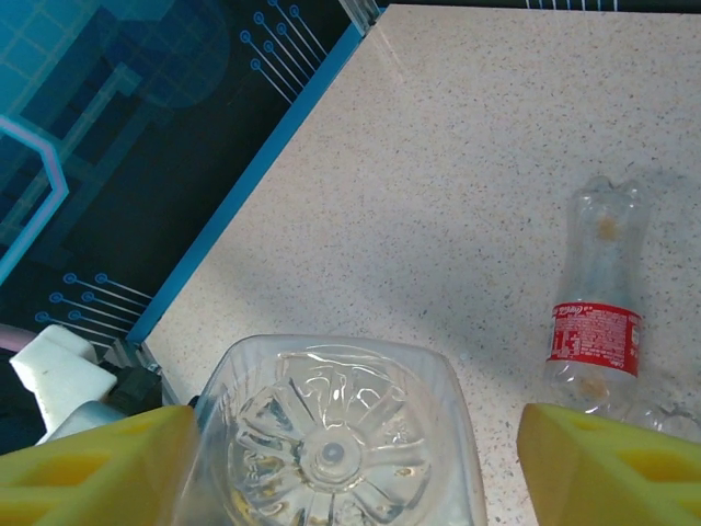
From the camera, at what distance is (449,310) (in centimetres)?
44.1

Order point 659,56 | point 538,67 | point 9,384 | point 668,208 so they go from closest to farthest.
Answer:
1. point 668,208
2. point 659,56
3. point 538,67
4. point 9,384

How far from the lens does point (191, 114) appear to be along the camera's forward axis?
2.183 ft

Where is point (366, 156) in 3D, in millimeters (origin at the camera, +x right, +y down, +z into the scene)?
(20, -155, 599)

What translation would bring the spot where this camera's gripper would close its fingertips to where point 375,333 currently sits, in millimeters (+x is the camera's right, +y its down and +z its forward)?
(24, 39, 383)

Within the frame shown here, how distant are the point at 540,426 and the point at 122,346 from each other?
788 mm

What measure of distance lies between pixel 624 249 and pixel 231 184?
2.009 feet

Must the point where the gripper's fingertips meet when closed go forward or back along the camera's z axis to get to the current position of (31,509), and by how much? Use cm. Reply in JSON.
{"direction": "back", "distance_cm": 3.6}

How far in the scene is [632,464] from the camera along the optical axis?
7.0 cm

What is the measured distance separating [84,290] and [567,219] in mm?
691

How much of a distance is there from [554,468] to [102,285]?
755 millimetres

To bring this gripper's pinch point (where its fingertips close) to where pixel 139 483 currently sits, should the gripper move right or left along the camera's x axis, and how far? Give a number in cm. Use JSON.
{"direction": "left", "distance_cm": 3.6}

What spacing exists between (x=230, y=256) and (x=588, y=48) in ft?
1.79

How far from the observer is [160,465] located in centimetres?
7.5

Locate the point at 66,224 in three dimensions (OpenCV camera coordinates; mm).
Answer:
(-417, -63, 619)

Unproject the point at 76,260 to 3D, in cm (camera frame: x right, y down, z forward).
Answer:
(-42.1, -1.1, 64.8)

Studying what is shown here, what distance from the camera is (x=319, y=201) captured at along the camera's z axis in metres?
0.61

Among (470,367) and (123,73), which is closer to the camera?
(470,367)

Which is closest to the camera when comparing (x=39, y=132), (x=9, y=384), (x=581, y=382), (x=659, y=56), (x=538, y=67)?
(x=581, y=382)

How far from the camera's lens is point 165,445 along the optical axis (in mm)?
78

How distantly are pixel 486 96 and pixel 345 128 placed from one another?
21.4 centimetres

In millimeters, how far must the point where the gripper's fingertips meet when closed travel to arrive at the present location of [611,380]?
276

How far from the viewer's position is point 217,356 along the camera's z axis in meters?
0.59

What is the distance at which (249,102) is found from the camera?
717 millimetres

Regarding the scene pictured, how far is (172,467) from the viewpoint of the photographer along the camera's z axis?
8.0 cm

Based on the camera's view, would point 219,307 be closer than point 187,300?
Yes

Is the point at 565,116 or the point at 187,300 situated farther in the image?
the point at 187,300
